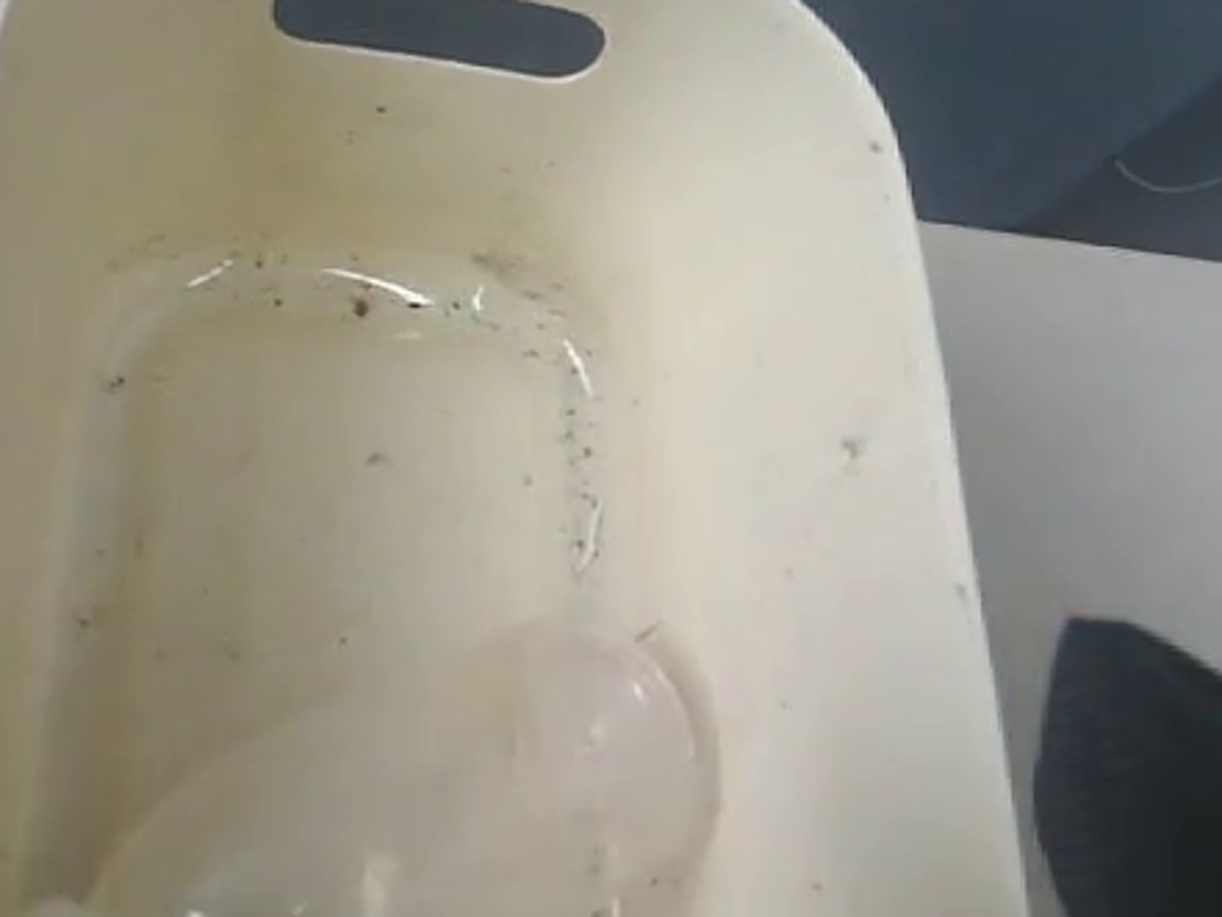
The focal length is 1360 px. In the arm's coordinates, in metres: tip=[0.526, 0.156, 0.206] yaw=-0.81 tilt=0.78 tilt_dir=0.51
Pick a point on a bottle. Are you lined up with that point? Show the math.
Bottle: at (342, 879)
Going straight down, the gripper lands at: (262, 831)
Gap right in the picture ≈ 0.019 m
Gap up in the picture ≈ -0.010 m
Picture right, in the arm's axes = (cos(yaw), sin(yaw)) = (cos(-0.81), sin(-0.81)) = (0.689, -0.724)
Picture up, in the arm's axes = (-sin(yaw), cos(yaw)) = (0.724, 0.689)
Move = gap right · picture right + gap up · picture up = 0.019 · (0.689, -0.724) + (-0.010) · (0.724, 0.689) = (0.006, -0.021) m
New position = tip + move = (0.526, 0.156) + (0.006, -0.021) = (0.532, 0.135) m
Distance to move = √(0.006² + (-0.021)²) = 0.022 m
Lined up (within 0.02 m)? 0.022 ≥ 0.02, so no
